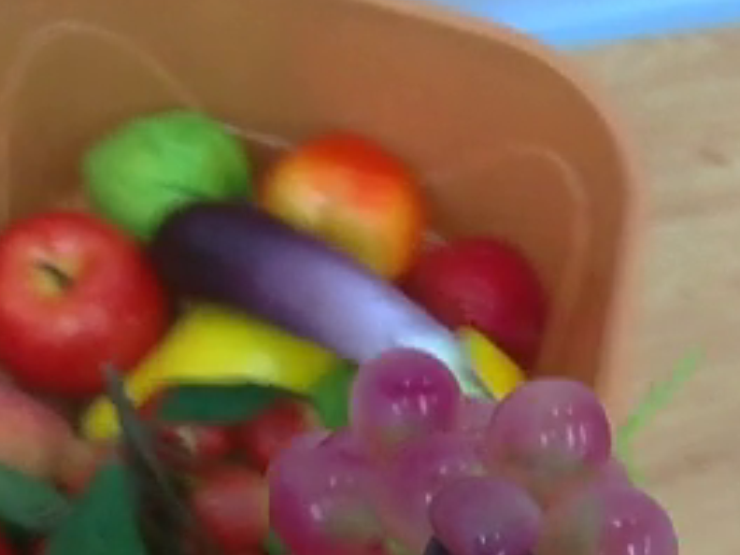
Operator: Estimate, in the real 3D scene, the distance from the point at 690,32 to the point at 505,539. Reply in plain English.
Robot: It's about 60.5 cm.
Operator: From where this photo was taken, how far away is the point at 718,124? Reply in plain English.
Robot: About 64.6 cm.
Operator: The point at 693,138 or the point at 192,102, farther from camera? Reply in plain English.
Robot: The point at 693,138 sits farther back.
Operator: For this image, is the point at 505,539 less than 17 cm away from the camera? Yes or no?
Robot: Yes
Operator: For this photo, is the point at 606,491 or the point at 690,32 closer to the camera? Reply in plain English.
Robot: The point at 606,491 sits closer.
